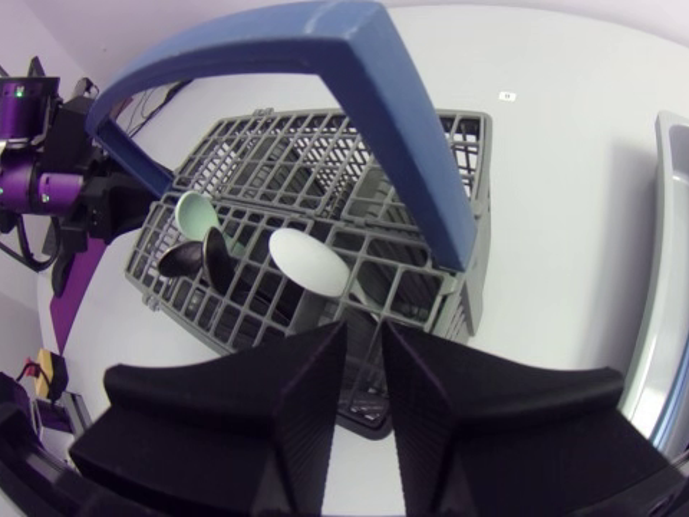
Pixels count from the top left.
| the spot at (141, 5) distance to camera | 28.7 inches. |
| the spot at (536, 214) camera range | 8.8 inches. |
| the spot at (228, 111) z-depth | 20.4 inches. |
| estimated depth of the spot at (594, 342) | 6.5 inches. |
